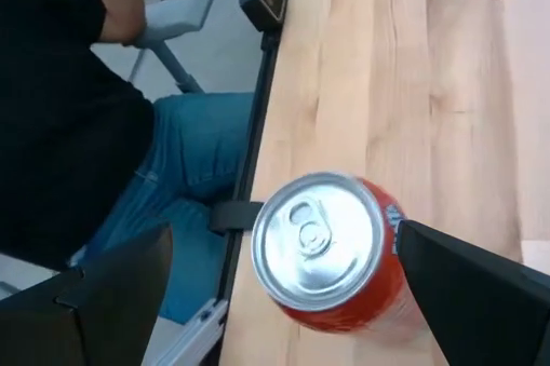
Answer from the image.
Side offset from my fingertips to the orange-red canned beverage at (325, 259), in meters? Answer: 0.014 meters right
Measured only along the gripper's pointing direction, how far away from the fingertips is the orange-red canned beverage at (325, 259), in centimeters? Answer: 1.1 centimeters
